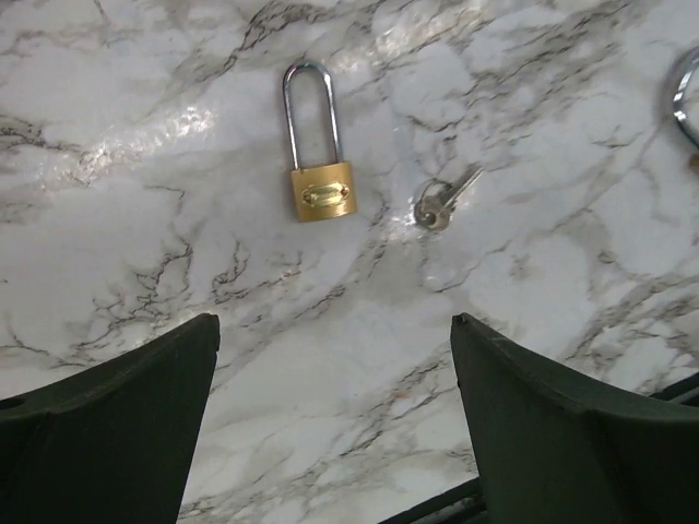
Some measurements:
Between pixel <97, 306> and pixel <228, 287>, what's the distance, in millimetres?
About 64 mm, straight-line.
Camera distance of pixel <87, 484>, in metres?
Looks like 0.076 m.
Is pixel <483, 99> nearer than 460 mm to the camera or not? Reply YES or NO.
YES.
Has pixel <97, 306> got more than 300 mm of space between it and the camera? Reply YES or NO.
NO.
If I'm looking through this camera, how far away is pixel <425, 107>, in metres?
Pixel <425, 107> sits about 0.217 m away.
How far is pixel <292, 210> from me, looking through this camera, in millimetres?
Around 218 mm.
